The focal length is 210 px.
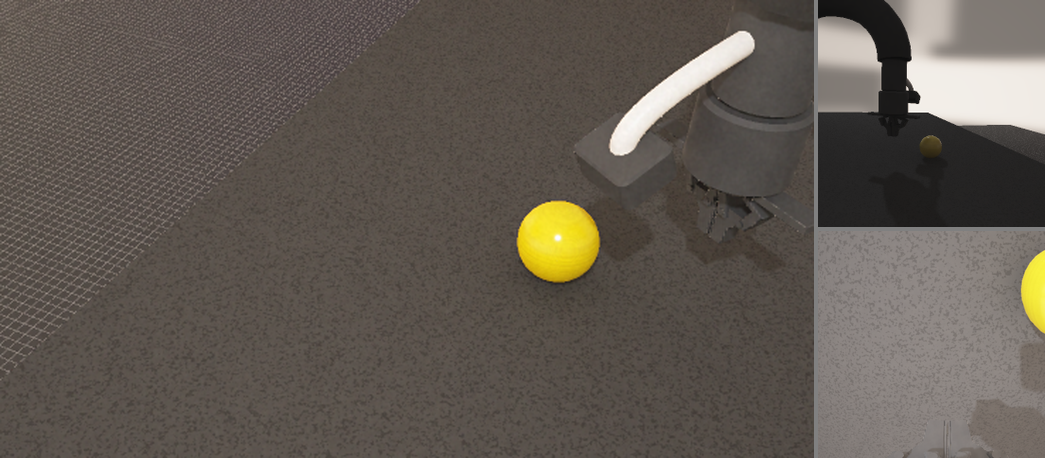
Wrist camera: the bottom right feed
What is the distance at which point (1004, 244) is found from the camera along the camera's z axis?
0.386 feet

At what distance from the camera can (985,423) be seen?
0.649 feet

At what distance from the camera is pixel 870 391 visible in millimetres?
182

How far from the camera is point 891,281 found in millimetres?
133

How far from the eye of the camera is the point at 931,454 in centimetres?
8.2

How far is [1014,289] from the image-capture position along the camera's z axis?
13.2 centimetres

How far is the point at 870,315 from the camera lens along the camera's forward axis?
0.479 ft
